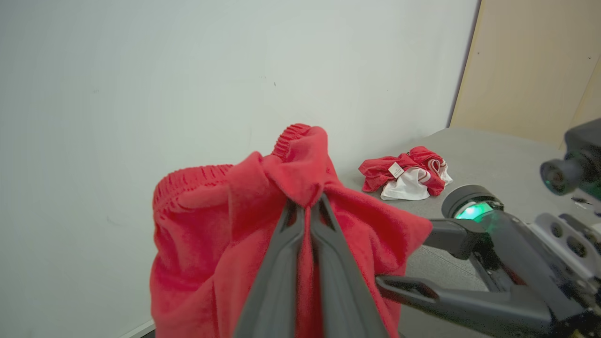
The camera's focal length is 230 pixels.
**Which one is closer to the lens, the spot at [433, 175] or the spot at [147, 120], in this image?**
the spot at [147, 120]

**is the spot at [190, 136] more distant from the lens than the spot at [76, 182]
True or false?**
true

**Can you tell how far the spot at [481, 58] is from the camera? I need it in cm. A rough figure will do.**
129 centimeters

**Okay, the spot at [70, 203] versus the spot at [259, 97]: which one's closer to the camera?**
the spot at [70, 203]

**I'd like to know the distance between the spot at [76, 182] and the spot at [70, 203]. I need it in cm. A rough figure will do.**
4 centimeters

